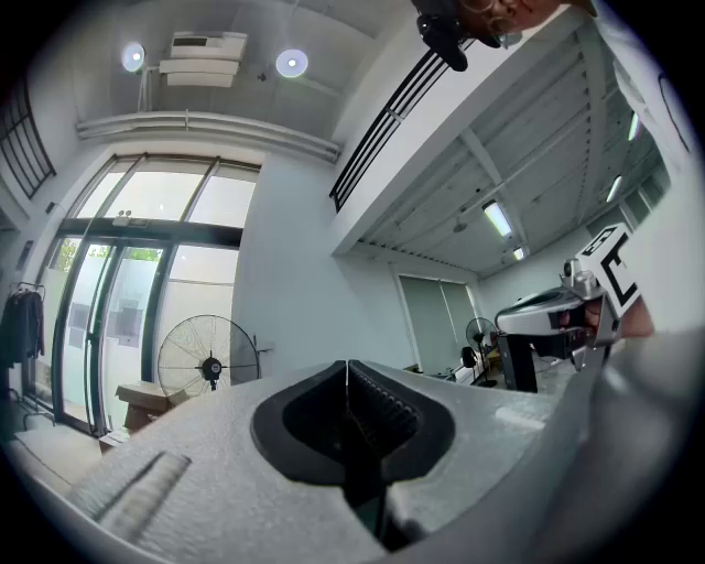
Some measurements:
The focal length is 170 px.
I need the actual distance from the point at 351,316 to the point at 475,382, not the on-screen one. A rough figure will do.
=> Around 3.1 meters.
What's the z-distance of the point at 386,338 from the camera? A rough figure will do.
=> Around 2.2 meters.
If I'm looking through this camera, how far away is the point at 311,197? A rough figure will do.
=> Around 2.6 meters.
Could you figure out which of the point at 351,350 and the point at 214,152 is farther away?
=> The point at 214,152.
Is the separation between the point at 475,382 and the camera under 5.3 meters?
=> Yes.
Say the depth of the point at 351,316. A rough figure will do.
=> Around 2.1 meters.
